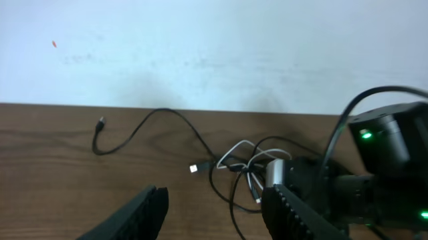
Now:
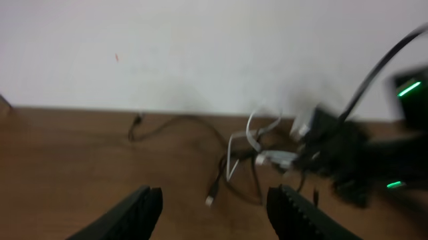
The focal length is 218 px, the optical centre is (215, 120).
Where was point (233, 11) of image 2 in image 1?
out of view
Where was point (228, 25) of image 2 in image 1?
[184, 12]
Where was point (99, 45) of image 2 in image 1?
[28, 26]
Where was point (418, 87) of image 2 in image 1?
moved
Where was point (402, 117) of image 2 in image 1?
moved
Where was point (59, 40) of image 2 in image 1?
out of view
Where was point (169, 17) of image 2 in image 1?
out of view
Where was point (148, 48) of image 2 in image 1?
[93, 33]
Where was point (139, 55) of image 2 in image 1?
[82, 42]
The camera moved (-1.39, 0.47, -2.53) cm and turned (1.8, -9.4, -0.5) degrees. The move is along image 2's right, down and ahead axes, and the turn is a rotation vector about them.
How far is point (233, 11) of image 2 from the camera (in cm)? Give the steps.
Match in image 1: out of view, so can't triangulate
Depth ≈ 38.9 cm
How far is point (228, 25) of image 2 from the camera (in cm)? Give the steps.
Match in image 1: (184, 12)
Lens distortion: small
Without the rotation = (184, 12) rotated by (-1.8, 9.4, 0.5) degrees = (221, 21)
Parallax in x = 221 - 228 = -7 px, too small to triangulate
Depth ≈ 40.9 cm
